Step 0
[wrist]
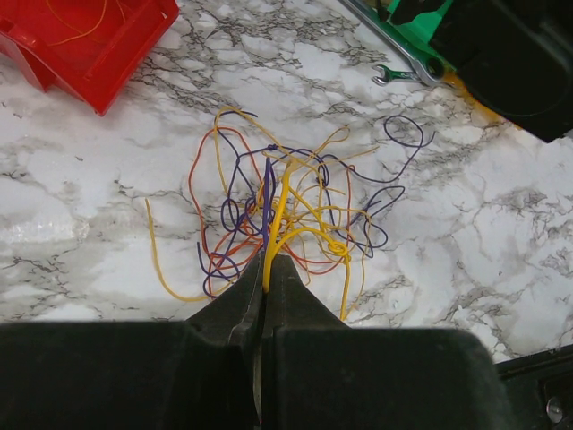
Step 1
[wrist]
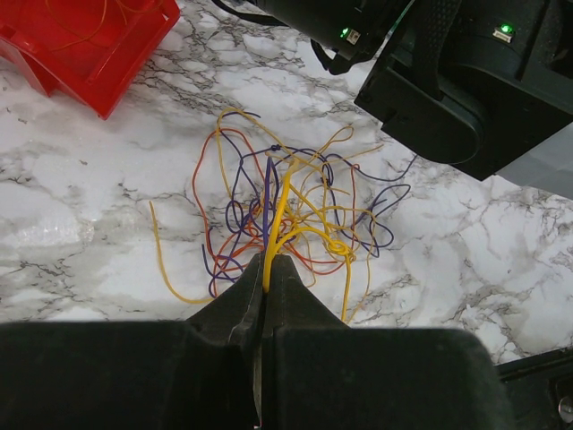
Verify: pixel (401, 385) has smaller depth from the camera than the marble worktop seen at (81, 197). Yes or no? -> Yes
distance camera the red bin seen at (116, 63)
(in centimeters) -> 26.9 centimeters
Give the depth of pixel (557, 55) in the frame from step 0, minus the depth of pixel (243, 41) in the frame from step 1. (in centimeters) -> -22.9 centimeters
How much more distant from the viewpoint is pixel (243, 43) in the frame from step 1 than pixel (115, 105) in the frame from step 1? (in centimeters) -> 7.8 centimeters
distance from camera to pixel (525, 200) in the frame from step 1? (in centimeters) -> 46.8 centimeters
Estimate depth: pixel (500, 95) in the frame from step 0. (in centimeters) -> 14.7 centimeters
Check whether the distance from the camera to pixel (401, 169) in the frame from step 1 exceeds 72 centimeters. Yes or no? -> No
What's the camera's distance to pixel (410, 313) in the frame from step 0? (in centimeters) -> 38.7 centimeters
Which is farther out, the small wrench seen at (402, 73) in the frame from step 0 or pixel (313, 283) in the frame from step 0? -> The small wrench seen at (402, 73) in the frame from step 0
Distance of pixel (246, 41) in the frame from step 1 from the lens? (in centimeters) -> 35.5 centimeters
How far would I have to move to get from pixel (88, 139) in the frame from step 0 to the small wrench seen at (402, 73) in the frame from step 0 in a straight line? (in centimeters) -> 35.3 centimeters
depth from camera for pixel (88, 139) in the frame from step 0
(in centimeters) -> 29.1 centimeters
